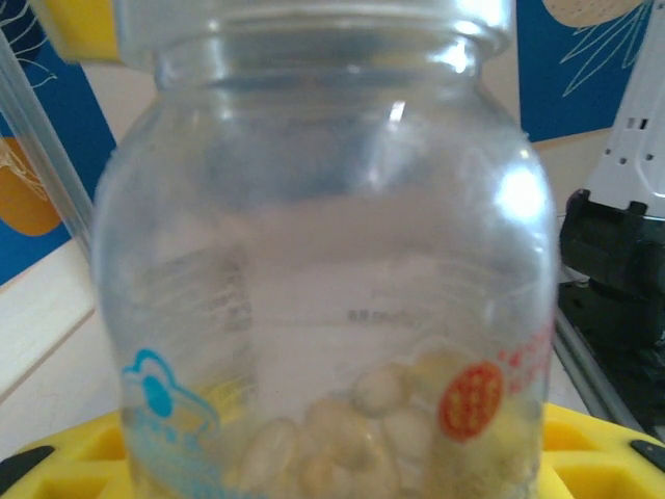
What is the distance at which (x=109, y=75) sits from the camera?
653 millimetres

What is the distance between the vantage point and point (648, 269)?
1.048 feet

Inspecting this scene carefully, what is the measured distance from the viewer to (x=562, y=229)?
364 mm

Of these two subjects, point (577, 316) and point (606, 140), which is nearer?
point (577, 316)

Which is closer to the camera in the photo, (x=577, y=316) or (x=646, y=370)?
(x=646, y=370)

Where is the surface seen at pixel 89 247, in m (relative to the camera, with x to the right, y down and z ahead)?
(-0.457, -0.002, 0.762)

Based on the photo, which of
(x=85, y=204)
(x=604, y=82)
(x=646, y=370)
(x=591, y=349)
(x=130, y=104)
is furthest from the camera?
(x=85, y=204)

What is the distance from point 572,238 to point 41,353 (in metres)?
0.75

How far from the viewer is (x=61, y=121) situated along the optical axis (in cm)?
69.3

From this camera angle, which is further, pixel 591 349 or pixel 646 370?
pixel 591 349

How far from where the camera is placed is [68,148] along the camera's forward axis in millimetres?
713

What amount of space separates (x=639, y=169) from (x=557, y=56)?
0.33 meters

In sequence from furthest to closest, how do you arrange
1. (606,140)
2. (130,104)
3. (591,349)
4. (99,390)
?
(130,104) > (606,140) > (99,390) > (591,349)

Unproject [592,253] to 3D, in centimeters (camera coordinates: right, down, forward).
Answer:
(21.8, 0.4, 34.1)

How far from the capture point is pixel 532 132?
615 millimetres

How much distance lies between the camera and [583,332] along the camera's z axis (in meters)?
0.40

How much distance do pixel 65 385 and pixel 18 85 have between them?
0.49 meters

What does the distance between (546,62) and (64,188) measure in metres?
0.81

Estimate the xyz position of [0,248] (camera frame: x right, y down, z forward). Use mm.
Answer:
(-504, 0, 612)

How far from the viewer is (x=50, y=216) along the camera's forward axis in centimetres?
71.0

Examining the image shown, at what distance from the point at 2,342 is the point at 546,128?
861 millimetres

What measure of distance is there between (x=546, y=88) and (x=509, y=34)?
0.330ft

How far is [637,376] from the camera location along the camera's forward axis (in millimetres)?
352
